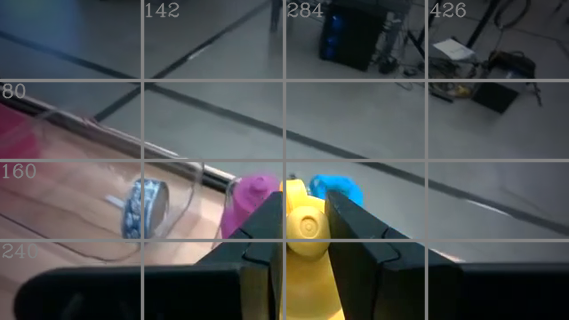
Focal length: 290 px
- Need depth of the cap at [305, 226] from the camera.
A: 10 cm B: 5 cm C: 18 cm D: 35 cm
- A
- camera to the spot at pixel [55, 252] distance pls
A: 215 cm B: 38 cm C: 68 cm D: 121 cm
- B
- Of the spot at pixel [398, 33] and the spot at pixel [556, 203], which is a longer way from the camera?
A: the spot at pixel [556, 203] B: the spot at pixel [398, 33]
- B
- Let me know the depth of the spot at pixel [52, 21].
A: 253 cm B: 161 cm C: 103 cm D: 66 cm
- A
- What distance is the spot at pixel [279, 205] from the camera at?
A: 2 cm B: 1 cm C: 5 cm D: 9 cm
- D
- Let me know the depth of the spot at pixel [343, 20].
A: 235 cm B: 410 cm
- A
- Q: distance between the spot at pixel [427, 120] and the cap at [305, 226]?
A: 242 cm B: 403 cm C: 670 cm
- A
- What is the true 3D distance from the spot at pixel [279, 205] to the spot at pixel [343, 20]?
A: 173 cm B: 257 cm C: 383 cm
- B
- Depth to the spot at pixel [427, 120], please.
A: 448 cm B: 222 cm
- B
